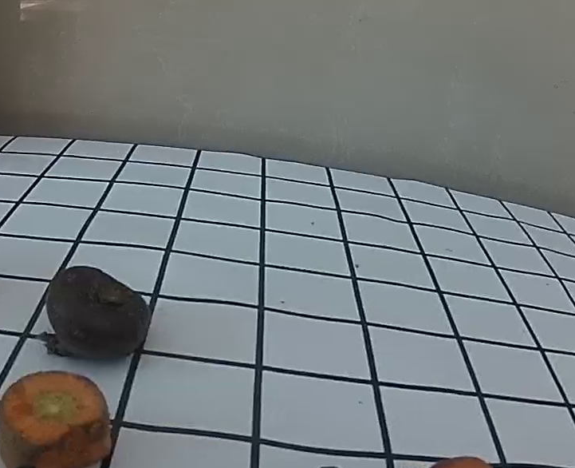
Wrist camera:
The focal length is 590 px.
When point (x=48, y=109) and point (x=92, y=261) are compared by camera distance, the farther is point (x=48, y=109).
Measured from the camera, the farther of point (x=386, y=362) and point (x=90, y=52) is point (x=90, y=52).
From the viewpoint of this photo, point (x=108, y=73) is 17 inches away.
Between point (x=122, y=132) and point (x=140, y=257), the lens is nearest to point (x=140, y=257).
